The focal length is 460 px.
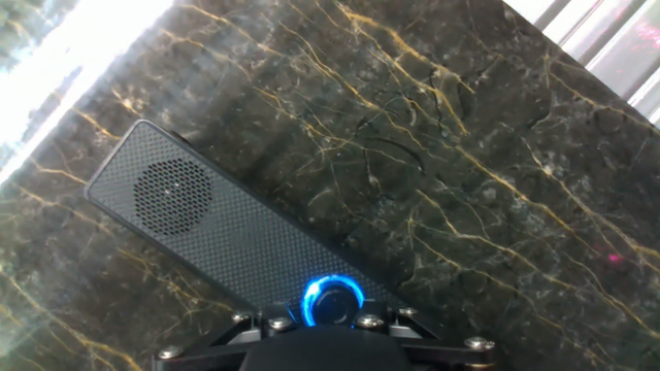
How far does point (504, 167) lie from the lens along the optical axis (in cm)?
32.8

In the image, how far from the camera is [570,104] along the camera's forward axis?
1.071ft

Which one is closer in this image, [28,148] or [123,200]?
[123,200]

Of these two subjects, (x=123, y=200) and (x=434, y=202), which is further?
(x=434, y=202)

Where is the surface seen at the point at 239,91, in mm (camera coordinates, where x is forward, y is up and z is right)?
(327, 63, -66)

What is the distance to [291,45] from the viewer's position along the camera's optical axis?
0.326 meters

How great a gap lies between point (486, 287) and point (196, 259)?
0.653 ft

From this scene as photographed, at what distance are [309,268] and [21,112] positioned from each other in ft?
0.771

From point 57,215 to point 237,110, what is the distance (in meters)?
0.147

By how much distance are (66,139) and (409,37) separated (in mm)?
251

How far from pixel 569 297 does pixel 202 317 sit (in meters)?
0.260

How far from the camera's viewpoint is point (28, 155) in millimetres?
329

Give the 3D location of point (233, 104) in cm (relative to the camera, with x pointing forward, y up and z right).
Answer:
(32.7, 5.4, -7.0)

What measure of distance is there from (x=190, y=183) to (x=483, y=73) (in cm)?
21.0

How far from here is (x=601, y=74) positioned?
1.078 ft

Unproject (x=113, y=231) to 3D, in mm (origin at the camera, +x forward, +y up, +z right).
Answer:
(331, -36, -155)

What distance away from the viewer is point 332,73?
32.6 cm

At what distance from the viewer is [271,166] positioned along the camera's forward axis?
32.8 centimetres

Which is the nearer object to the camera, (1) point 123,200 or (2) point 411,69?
(1) point 123,200

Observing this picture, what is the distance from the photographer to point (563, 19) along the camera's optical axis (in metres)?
0.328

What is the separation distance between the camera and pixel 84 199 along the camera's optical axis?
330 mm
